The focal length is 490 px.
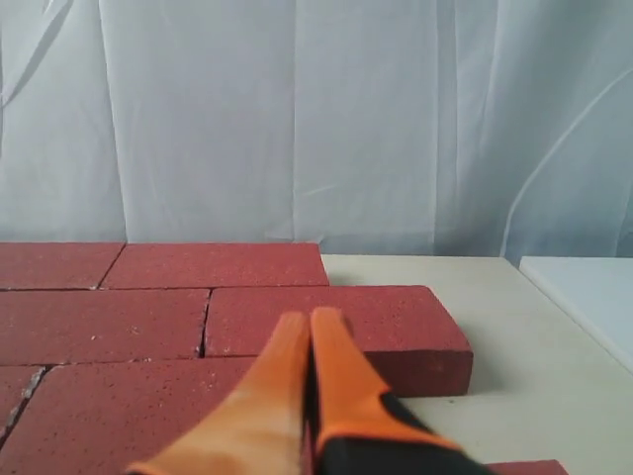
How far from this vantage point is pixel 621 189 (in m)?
0.73

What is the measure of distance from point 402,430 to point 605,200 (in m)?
0.80

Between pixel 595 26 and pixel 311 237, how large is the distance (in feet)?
1.58

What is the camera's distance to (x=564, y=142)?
2.317 ft

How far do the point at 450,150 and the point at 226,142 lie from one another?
0.32m

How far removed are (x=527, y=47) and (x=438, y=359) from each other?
45.5 cm

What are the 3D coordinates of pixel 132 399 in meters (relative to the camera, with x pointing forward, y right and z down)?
(0.347, -0.129, 0.128)

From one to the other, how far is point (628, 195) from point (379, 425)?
813 mm

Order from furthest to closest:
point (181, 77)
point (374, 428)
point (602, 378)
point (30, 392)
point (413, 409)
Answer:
point (181, 77) > point (602, 378) > point (413, 409) > point (30, 392) > point (374, 428)

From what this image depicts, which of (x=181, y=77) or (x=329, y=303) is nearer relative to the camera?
(x=329, y=303)

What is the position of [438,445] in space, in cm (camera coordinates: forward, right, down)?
(6.6, 1.7, 3.1)

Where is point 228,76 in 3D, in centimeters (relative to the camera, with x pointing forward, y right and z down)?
(65.1, -11.5, -18.7)

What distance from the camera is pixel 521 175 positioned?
2.365ft

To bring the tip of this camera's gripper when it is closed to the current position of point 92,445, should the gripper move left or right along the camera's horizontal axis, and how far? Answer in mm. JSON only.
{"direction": "left", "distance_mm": 138}

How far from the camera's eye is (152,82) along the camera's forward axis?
2.131 ft

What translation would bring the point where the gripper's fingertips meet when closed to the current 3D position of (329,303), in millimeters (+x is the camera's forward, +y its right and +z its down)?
(366, 15, 54)

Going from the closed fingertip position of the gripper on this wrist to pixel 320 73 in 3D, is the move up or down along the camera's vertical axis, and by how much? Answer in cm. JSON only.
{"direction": "up", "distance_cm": 22.5}

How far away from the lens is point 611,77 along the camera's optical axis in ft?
2.22

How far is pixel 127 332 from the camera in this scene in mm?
424

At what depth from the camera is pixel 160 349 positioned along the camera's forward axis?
0.40 metres

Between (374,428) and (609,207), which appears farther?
(609,207)

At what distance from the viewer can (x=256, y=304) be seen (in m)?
0.48

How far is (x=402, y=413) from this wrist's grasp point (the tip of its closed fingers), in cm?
4.7

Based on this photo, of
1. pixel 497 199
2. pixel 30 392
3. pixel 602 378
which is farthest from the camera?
pixel 497 199

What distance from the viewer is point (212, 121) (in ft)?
2.20

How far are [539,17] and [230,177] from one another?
0.47 metres

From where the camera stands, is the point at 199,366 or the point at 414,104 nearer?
the point at 199,366
